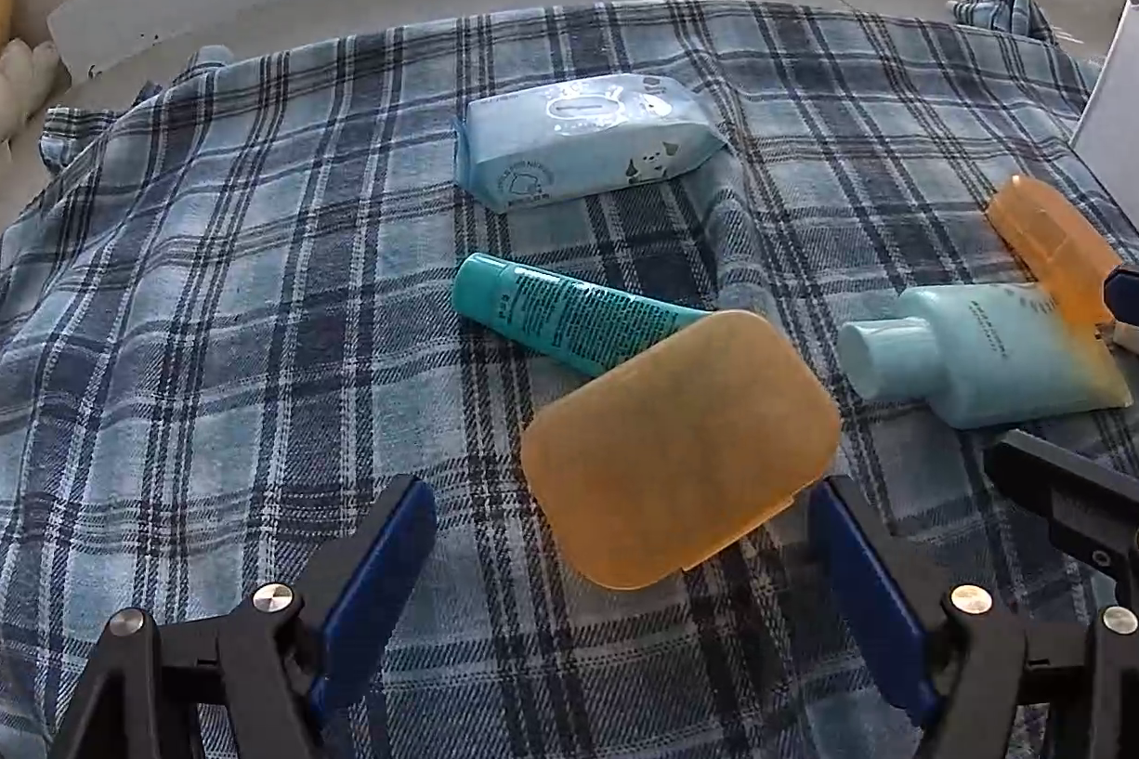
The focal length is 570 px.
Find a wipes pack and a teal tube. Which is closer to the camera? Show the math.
Wipes pack: at (580, 151), depth ≈ 16.6 cm
Teal tube: at (566, 308), depth ≈ 13.6 cm
Comparison: 13.6 < 16.6
Closer to the camera: teal tube
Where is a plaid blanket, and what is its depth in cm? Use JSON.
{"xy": [158, 276], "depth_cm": 15.5}
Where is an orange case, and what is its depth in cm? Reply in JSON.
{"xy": [678, 449], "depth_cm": 10.7}
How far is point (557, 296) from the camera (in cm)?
13.7
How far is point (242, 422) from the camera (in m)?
0.129
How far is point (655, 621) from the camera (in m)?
0.106
